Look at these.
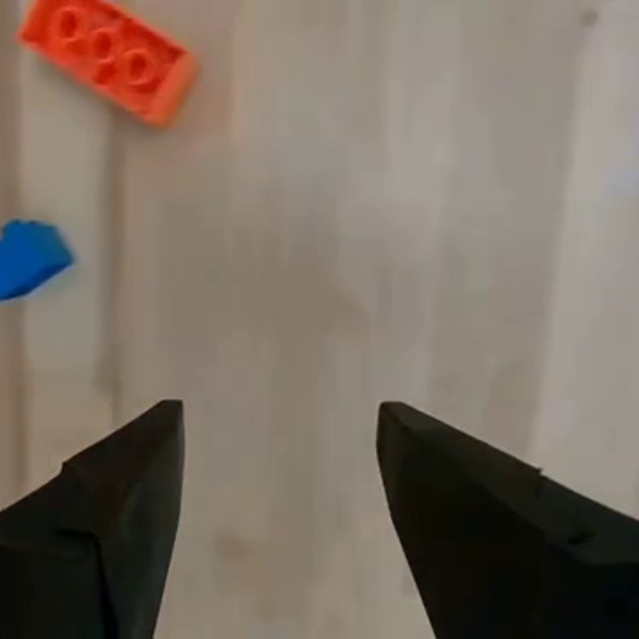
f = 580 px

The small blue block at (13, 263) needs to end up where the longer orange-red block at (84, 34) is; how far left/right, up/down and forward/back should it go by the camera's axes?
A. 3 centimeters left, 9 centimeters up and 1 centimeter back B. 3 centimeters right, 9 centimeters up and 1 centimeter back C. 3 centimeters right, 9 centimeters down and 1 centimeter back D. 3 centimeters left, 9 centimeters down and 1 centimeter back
B

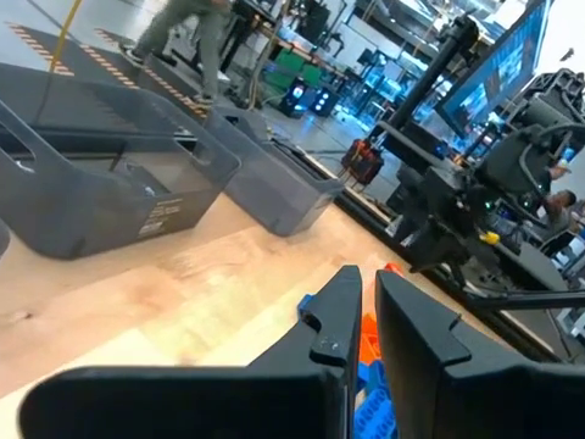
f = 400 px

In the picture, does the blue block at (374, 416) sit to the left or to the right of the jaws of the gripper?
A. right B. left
A

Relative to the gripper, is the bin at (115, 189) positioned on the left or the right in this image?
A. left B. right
A

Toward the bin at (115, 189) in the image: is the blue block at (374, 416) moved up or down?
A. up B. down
A

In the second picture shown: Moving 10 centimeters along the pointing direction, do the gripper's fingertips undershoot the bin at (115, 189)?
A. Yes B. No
A

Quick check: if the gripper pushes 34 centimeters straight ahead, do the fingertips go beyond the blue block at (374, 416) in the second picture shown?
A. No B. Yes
B

